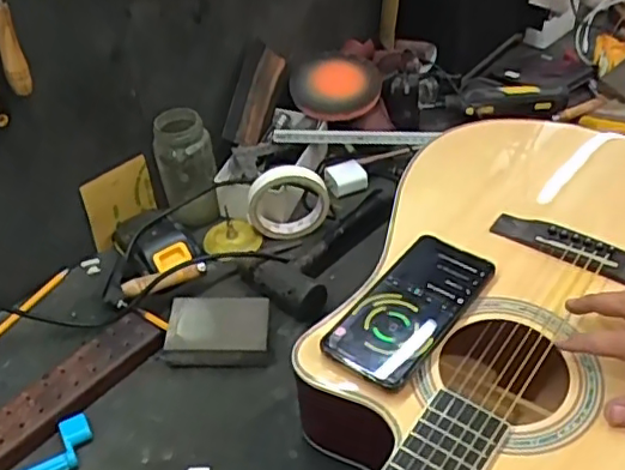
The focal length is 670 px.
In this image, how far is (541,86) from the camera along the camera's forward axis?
3.197ft

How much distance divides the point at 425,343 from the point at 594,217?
232mm

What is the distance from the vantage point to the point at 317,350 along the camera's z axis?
1.744 ft

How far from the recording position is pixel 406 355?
0.528 meters

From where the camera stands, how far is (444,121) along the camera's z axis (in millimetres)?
985

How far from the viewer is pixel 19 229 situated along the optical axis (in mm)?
715

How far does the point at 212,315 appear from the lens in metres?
0.681

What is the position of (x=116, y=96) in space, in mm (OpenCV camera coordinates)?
(-220, -155, 751)

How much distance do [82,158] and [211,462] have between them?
1.197 feet

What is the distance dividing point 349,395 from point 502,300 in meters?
0.155

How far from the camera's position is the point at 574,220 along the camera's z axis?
628mm

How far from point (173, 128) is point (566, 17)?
2.598 ft

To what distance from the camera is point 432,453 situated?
46.1 centimetres

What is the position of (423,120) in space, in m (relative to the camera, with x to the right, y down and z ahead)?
(0.166, -0.171, 1.000)

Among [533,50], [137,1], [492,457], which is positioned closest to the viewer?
[492,457]

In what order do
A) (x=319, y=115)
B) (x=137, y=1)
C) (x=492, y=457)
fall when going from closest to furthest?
(x=492, y=457)
(x=137, y=1)
(x=319, y=115)

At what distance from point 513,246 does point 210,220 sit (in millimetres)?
397

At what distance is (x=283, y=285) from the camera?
0.705 m

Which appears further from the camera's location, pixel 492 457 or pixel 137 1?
pixel 137 1

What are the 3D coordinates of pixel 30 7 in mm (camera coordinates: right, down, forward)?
(-272, -219, 645)

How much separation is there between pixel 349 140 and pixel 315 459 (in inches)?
17.19

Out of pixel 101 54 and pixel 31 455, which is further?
pixel 101 54

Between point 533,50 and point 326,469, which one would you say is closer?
point 326,469
